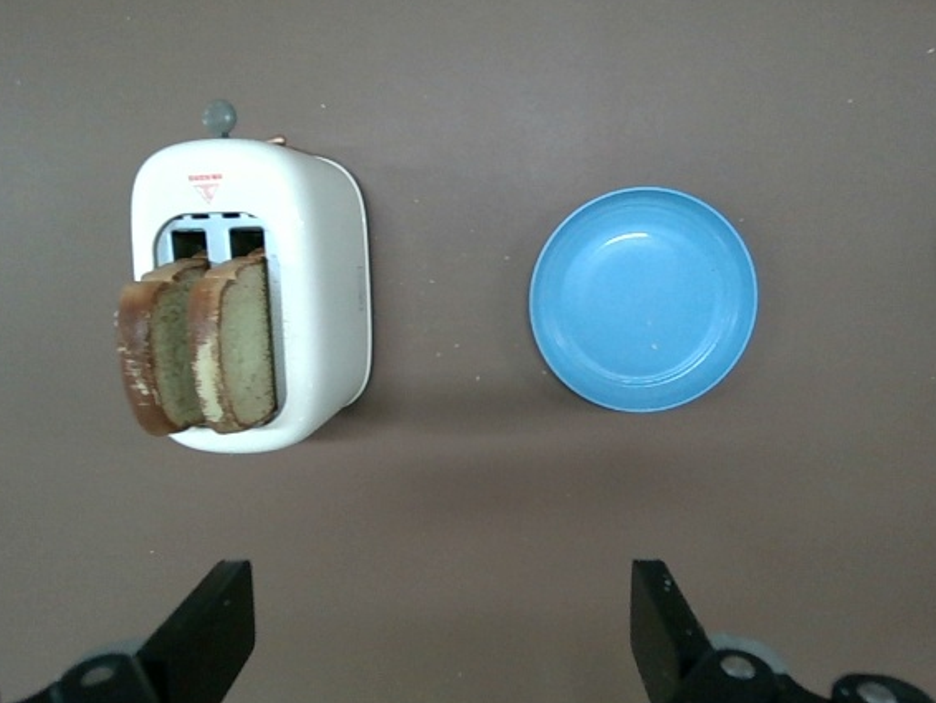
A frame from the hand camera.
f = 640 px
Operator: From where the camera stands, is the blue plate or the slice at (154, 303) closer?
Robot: The slice, I think.
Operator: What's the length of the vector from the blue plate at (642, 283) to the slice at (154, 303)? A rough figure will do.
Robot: ~391 millimetres
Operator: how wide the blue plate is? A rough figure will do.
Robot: I'd estimate 198 millimetres.
